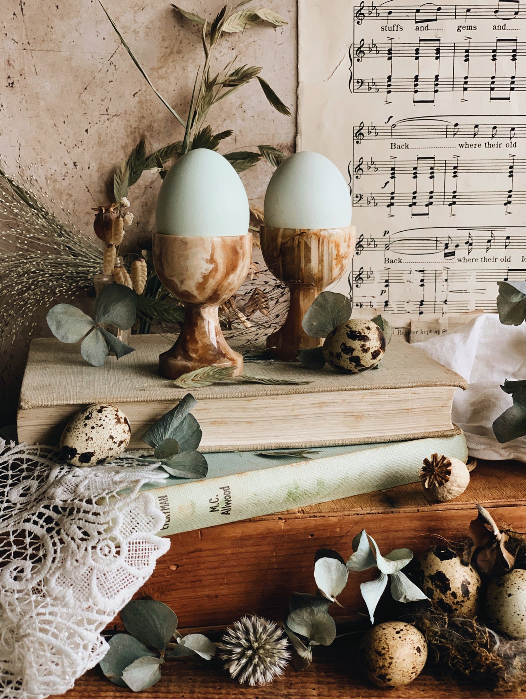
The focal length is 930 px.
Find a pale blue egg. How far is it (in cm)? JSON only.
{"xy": [202, 198], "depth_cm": 41.6}
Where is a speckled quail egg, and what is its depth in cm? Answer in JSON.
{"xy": [449, 581], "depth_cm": 40.0}
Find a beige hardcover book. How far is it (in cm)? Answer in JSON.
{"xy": [245, 405], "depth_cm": 42.6}
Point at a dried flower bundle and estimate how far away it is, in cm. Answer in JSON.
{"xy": [254, 651], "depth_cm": 39.2}
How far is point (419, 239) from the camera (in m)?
0.574
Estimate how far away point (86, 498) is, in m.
0.382
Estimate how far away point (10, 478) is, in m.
0.403
